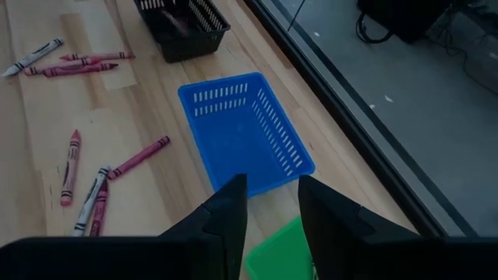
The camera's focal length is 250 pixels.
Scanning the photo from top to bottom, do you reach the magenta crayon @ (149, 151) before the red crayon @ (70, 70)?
No.
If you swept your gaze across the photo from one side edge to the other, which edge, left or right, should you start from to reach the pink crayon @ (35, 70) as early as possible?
Left.
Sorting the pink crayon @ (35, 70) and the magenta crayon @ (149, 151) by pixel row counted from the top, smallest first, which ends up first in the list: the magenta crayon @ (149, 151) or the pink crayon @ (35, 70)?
The pink crayon.
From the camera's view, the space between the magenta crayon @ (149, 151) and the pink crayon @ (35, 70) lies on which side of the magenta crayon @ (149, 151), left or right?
Left.
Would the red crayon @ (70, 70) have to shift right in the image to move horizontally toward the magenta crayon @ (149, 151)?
Yes.
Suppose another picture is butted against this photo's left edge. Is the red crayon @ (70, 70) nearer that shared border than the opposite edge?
Yes.
